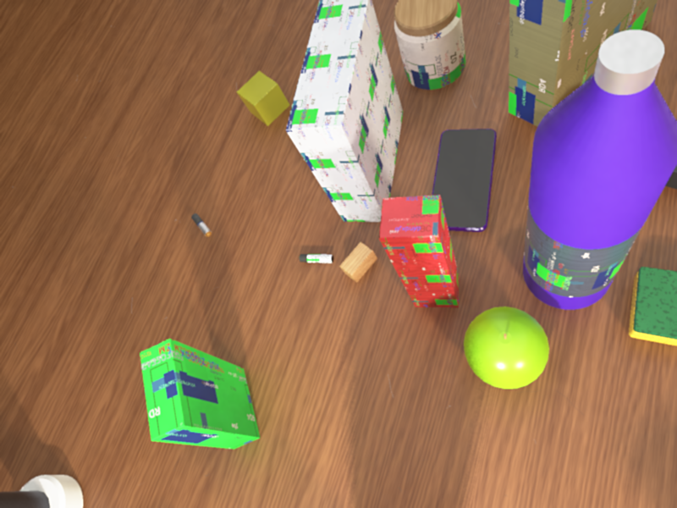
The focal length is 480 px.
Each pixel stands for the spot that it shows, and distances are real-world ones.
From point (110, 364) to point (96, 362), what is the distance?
2.4cm

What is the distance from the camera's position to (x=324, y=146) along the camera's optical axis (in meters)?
0.481

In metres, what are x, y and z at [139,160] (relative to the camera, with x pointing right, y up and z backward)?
(-0.334, 0.157, -0.804)

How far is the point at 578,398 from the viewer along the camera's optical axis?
46.9cm

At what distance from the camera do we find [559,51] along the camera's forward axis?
48.1cm

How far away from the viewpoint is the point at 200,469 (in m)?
0.556

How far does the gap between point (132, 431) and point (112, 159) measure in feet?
1.519

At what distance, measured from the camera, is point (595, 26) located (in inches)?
19.89

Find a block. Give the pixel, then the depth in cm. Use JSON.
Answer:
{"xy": [263, 98], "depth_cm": 70.7}

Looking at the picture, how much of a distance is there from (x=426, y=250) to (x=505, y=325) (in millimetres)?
115

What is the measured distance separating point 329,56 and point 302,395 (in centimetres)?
37.2

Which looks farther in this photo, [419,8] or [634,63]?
[419,8]

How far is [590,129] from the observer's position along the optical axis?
11.21 inches

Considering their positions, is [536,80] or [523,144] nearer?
[536,80]

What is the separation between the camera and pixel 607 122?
0.907ft

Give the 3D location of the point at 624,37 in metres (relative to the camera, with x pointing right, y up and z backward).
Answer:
(0.153, 0.116, -0.257)

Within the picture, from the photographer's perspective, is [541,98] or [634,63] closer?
[634,63]

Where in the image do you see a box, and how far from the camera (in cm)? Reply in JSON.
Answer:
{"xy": [196, 398], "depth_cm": 45.8}

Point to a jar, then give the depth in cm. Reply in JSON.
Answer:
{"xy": [430, 41], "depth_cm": 59.5}

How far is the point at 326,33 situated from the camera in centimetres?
50.3

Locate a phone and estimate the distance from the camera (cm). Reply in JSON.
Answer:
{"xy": [465, 177], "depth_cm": 59.5}
